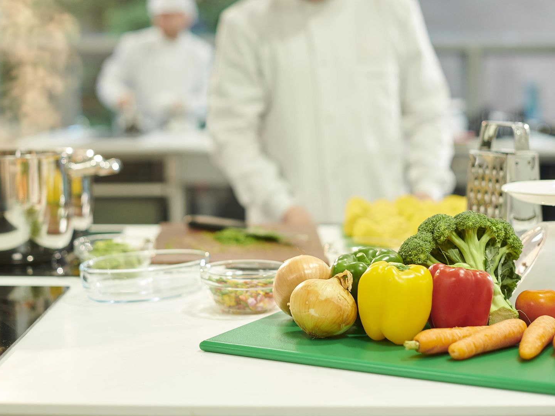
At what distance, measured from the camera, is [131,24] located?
5684 millimetres

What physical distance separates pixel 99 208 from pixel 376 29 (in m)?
1.79

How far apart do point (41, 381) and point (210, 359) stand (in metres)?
0.20

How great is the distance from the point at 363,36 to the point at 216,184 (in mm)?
1506

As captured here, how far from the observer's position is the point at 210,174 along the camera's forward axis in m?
3.64

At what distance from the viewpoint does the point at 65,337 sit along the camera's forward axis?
3.13 ft

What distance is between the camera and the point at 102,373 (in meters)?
0.83

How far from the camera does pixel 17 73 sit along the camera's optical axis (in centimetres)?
488

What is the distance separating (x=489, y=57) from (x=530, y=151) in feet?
12.4

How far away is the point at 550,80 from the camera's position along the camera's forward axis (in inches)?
202

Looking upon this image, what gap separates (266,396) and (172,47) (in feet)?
14.7

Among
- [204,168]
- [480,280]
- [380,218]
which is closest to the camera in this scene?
[480,280]

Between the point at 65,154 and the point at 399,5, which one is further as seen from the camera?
the point at 399,5

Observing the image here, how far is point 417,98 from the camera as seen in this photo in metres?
2.42

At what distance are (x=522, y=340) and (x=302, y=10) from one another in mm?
1732

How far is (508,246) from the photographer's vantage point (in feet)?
3.26

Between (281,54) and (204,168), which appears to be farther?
(204,168)

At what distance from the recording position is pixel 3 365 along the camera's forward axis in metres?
0.85

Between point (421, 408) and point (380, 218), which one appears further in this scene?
point (380, 218)

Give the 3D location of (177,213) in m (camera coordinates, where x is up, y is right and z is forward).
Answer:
(-0.03, -0.51, 3.58)

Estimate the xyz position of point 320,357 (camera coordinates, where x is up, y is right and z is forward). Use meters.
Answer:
(-0.18, 0.05, 0.84)

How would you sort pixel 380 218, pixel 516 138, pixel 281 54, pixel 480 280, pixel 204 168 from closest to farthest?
pixel 480 280
pixel 516 138
pixel 380 218
pixel 281 54
pixel 204 168

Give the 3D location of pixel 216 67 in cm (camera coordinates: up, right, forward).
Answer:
(49, -21, 245)
